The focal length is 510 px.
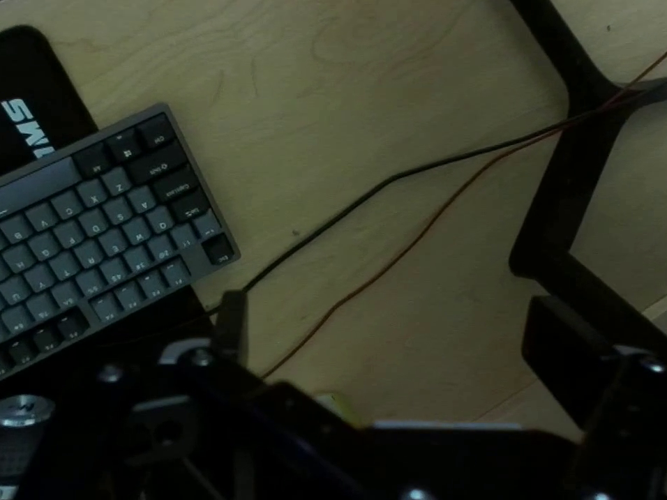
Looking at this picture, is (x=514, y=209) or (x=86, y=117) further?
(x=514, y=209)

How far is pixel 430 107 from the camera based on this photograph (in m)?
0.453

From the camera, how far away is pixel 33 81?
339 millimetres

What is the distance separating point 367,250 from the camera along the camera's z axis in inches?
18.86

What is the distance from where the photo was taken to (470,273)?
0.532 metres

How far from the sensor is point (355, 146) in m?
0.439

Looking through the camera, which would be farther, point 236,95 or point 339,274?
point 339,274

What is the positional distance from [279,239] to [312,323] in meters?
0.093

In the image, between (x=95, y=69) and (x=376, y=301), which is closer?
(x=95, y=69)

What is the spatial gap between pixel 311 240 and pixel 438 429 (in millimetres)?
360

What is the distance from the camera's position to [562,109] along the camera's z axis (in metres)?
0.504

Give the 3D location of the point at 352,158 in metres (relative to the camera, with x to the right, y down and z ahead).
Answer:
(0.016, -0.079, 0.442)

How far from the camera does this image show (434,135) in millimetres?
463

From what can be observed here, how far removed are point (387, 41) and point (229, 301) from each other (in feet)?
1.098

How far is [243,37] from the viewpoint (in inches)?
14.95

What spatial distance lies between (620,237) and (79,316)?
1.826 ft

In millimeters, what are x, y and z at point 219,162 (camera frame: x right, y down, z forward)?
(-91, -70, 402)

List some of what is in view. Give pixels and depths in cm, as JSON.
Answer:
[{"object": "keyboard", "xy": [33, 261], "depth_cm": 35.0}]
